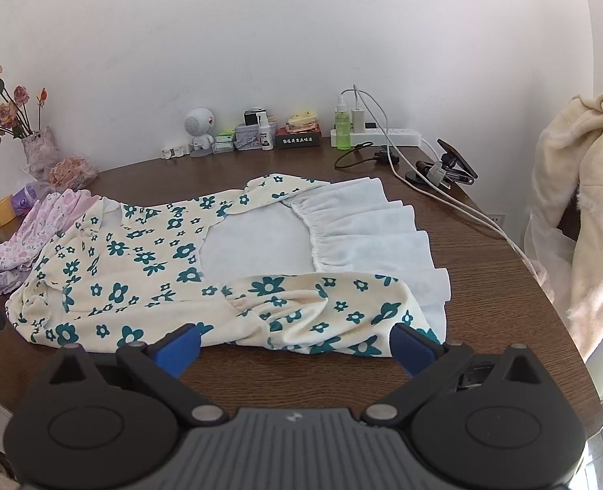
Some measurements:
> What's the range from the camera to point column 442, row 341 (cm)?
22.2
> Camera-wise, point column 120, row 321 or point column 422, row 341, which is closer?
point column 422, row 341
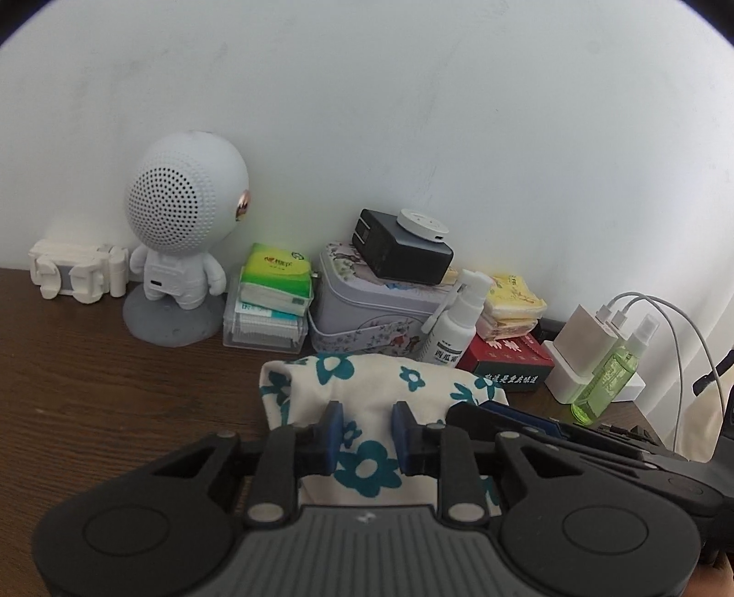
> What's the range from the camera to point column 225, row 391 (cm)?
18.8
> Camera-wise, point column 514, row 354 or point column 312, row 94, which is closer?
point column 312, row 94
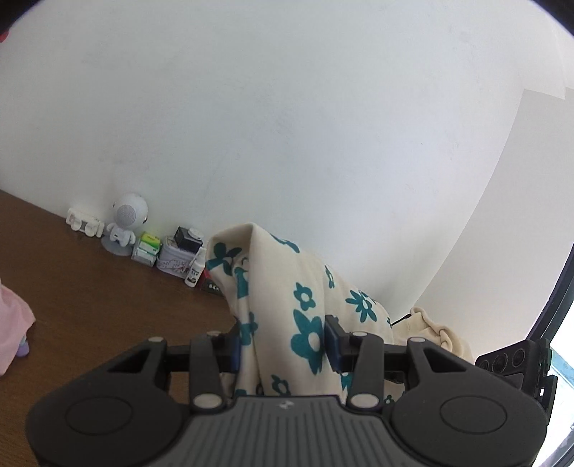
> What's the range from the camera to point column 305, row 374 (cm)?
12.0
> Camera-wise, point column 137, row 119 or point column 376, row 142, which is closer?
point column 137, row 119
